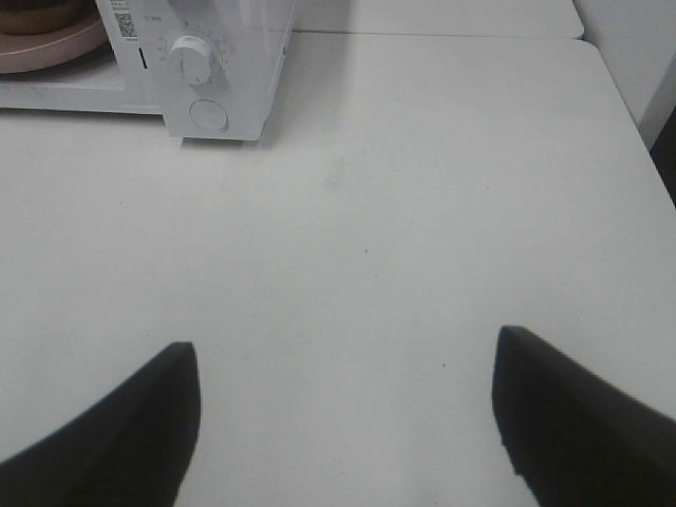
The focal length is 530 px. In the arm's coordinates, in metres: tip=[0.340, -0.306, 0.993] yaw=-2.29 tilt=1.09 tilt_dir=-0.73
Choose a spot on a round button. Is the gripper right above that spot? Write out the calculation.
Round button: pixel (207, 113)
Where the gripper would land: below the image
Error right in the image ≈ -0.108 m
Error up in the image ≈ 0.359 m
Image right, in the arm's axes = (cos(yaw), sin(yaw)) = (cos(-2.29), sin(-2.29)) = (-0.659, -0.752)
Image up, in the arm's axes = (-sin(yaw), cos(yaw)) = (0.752, -0.659)
Move = error right · image right + error up · image up = -0.108 · (-0.659, -0.752) + 0.359 · (0.752, -0.659) = (0.341, -0.155) m
Goal = tip + move = (0.340, -0.306) + (0.341, -0.155) = (0.681, -0.461) m
Distance to move = √(0.341² + (-0.155)²) = 0.375 m
Lined up (within 0.02 m)? 0.375 ≥ 0.02, so no
